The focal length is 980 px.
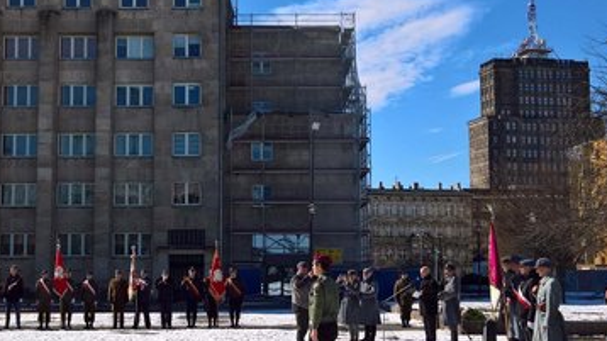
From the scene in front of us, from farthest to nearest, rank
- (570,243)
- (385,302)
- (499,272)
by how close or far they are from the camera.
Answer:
(385,302) > (570,243) > (499,272)

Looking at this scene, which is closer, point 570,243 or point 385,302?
point 570,243

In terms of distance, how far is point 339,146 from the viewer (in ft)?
199

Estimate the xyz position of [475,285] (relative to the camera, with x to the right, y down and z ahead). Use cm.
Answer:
(1245, 836, 7259)

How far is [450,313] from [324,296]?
34.9 ft

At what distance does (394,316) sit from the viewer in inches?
1447

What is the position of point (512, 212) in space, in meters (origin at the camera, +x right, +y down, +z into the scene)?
(14.67, 2.96, 70.27)

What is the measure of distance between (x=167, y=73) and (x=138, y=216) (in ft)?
27.4

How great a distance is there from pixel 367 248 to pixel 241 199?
17151 millimetres

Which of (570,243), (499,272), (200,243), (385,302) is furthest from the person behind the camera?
(200,243)

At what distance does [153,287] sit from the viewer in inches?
2032

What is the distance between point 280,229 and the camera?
60.0 m

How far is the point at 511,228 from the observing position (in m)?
73.1

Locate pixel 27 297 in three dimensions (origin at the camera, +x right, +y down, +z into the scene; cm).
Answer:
(-1412, 653, 4965)

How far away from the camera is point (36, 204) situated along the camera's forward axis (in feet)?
180

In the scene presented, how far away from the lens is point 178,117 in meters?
55.9

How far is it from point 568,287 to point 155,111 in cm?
3388

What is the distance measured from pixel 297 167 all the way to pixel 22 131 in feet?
54.7

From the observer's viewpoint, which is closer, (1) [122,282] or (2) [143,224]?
(1) [122,282]

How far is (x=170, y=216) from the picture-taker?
55.1 metres

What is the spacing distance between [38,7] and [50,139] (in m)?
7.87

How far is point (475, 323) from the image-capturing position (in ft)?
83.5

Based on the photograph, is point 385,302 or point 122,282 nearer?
point 122,282
